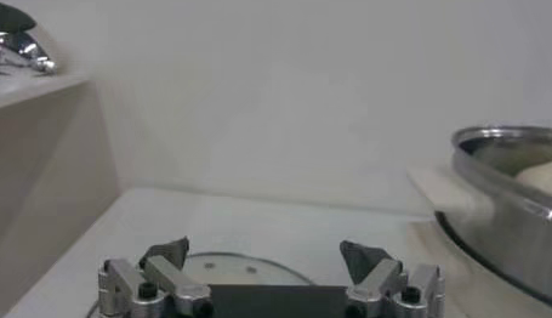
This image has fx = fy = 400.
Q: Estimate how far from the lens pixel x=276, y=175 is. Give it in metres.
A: It's roughly 0.710 m from the lens.
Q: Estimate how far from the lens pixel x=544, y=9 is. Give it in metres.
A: It's roughly 0.591 m from the lens.
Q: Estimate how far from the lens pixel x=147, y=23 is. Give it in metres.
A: It's roughly 0.641 m from the lens.
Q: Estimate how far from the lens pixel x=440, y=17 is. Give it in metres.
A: It's roughly 0.614 m from the lens.
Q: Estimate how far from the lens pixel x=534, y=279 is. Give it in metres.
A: It's roughly 0.292 m from the lens.
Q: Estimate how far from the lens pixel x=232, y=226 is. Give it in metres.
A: It's roughly 0.624 m from the lens.
